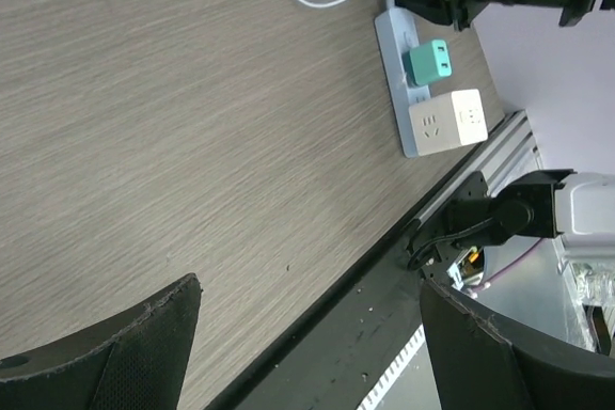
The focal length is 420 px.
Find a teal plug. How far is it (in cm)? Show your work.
Pixel: (426, 61)
Edge pixels: (405, 72), (448, 55)
Size in the image = √((448 - 405)² + (72 - 55)²) = 46 px
True size ≈ 5.1 cm
Depth = focal length · true size / size in the image = 420 · 5.1 / 46 = 46.6 cm
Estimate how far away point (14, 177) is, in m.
0.267
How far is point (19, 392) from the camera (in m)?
0.056
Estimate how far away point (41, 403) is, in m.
0.060
